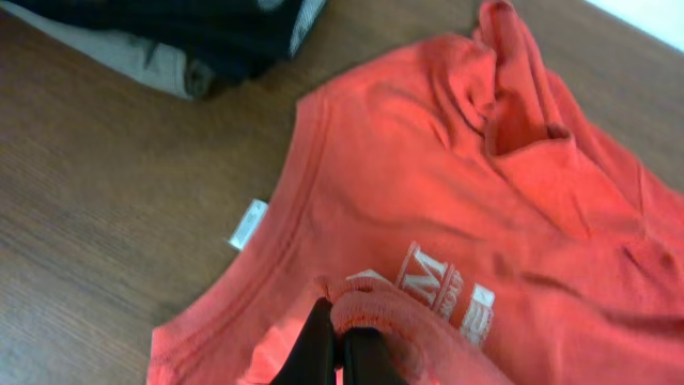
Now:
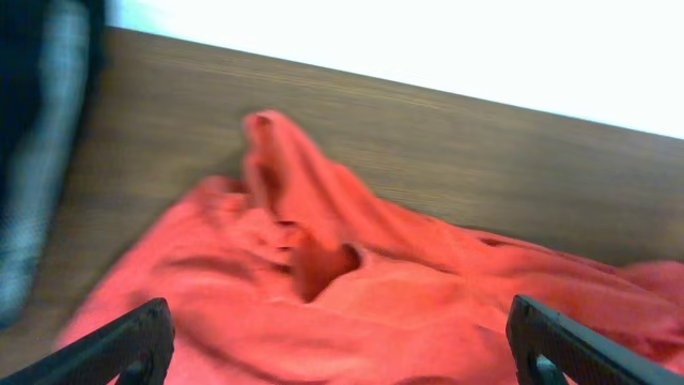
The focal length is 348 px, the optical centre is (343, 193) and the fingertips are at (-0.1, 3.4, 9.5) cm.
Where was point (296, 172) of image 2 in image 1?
[524, 51]
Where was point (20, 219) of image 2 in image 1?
[308, 4]
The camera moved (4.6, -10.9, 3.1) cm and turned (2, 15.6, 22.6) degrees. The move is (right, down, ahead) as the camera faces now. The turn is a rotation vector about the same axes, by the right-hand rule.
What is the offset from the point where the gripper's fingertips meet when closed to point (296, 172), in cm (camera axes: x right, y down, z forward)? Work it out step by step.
Match in image 1: (524, 51)
Lens distortion: small
Without the rotation = (524, 51) rotated by (-2, -15.6, -22.6) degrees = (359, 39)
Shift in y = 39 - 172 = -133 px
Pixels from centre = 39 - 193 = -154 px
Depth = (focal length * move down - pixels from centre * move ahead) / shift = (348 * (-10.9) - (-154) * 3.1) / (-133) = (-3793.2 - (-477.4)) / (-133) = -3315.8 / (-133) = 24.9 cm
Right of the camera = (x - centre x) * depth / focal length = (296 - 343) * 24.9 / 348 = -3.4 cm
Down from the camera = (y - centre y) * depth / focal length = (172 - 193) * 24.9 / 348 = -1.5 cm
From the fingertips = (right, down, depth) - fingertips = (-3.4, -1.5, 24.9) - (-0.1, 3.4, 9.5) = (-3.3, -4.9, 15.4) cm
Between the fingers? no
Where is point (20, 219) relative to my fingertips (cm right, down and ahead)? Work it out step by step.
Match in image 1: (308, 4)
Lens distortion: small
Without the rotation = (308, 4) rotated by (-2, -15.6, -22.6) degrees = (135, 51)
Shift in y = 51 - 219 = -168 px
Pixels from centre = 51 - 193 = -142 px
Depth = (focal length * move down - pixels from centre * move ahead) / shift = (348 * (-10.9) - (-142) * 3.1) / (-168) = (-3793.2 - (-440.2)) / (-168) = -3353 / (-168) = 20.0 cm
Right of the camera ≈ -18.8 cm
Down from the camera ≈ 1.5 cm
From the fingertips = (right, down, depth) - fingertips = (-18.8, 1.5, 20.0) - (-0.1, 3.4, 9.5) = (-18.7, -1.9, 10.5) cm
Between the fingers? no
